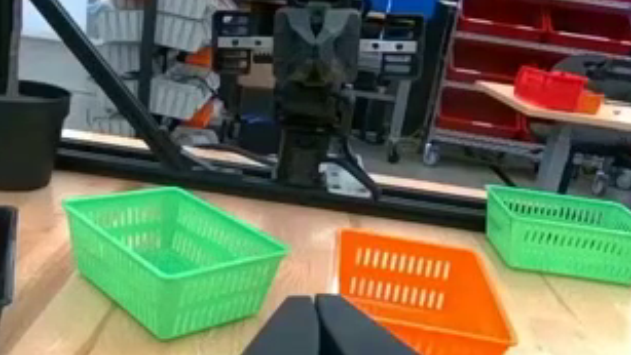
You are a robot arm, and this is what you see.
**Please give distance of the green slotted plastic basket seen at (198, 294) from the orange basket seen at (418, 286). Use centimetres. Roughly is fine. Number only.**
19

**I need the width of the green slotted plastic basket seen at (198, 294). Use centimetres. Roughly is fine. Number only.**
16

